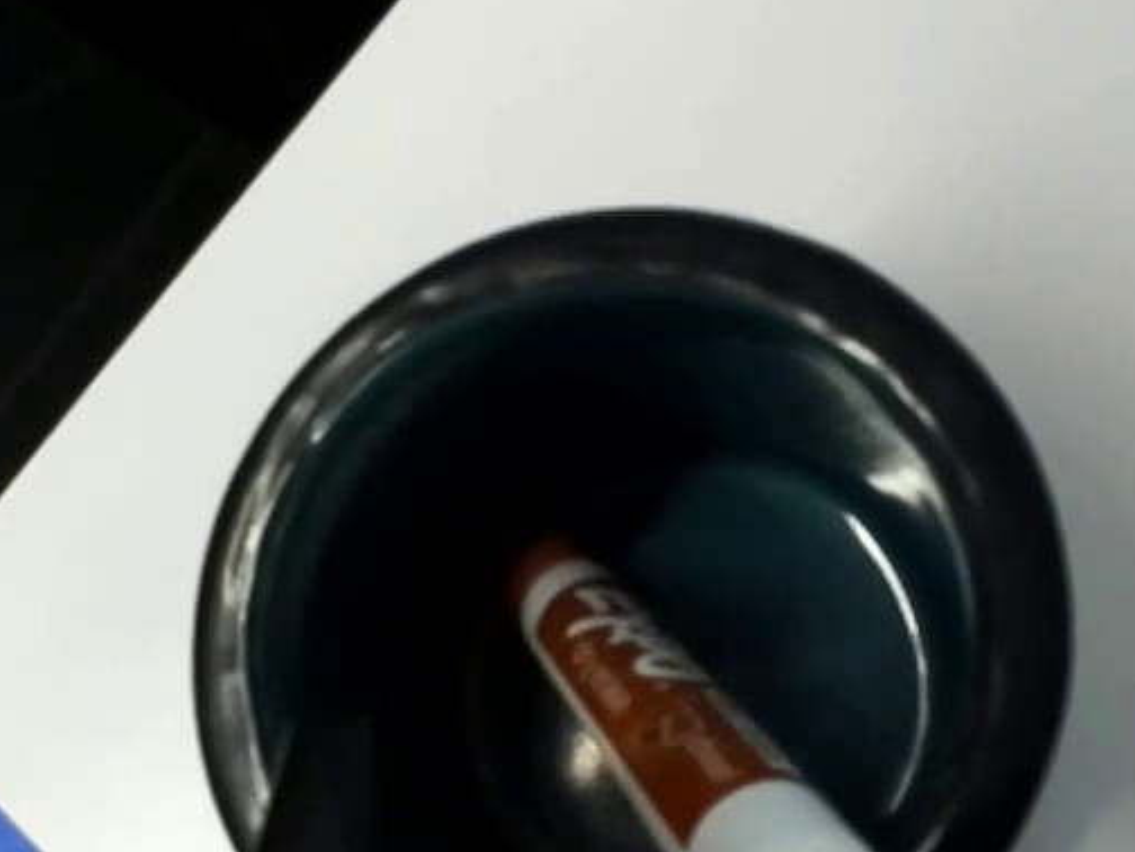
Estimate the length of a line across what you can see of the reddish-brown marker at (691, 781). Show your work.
Physical size ≈ 1.8 cm
Opposite edges: (644, 826), (755, 723)
Size in the image = √((755 - 644)² + (826 - 723)²) = 151 px
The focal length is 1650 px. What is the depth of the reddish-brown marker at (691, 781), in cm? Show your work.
Distance = focal length × physical size / size in the image = 1650 × 1.8 / 151 = 19.7 cm
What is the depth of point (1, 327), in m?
1.282
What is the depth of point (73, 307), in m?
1.269
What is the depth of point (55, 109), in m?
1.293
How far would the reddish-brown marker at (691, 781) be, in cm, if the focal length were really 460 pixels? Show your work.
Distance = focal length × physical size / size in the image = 460 × 1.8 / 151 = 5.5 cm
